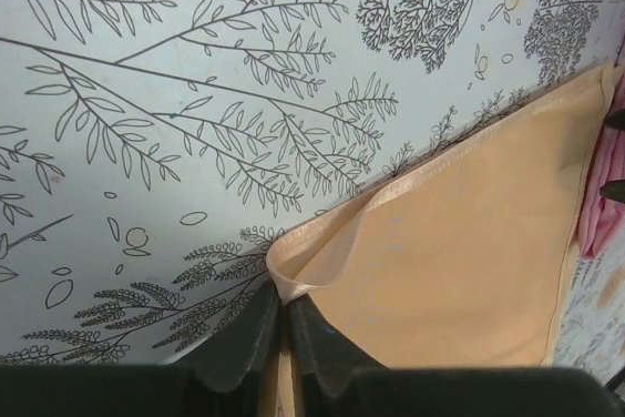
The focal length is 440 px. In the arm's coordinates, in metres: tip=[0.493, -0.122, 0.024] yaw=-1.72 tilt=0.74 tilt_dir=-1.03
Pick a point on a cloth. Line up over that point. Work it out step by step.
Cloth: at (622, 153)
Going straight down, the gripper lands at: (283, 292)
Error right in the picture ≈ 0.235 m
Error up in the picture ≈ 0.019 m
Picture right, in the arm's axes = (cos(yaw), sin(yaw)) = (cos(-1.72), sin(-1.72)) = (-0.149, -0.989)
Picture up, in the arm's axes = (-sin(yaw), cos(yaw)) = (0.989, -0.149)
Move = error right · picture right + error up · picture up = 0.235 · (-0.149, -0.989) + 0.019 · (0.989, -0.149) = (-0.016, -0.235) m
Target = tip + move = (0.493, -0.122) + (-0.016, -0.235) = (0.477, -0.357) m
Distance to move = √((-0.016)² + (-0.235)²) = 0.236 m
Lined up to begin with (within 0.02 m)? 0.236 ≥ 0.02, so no
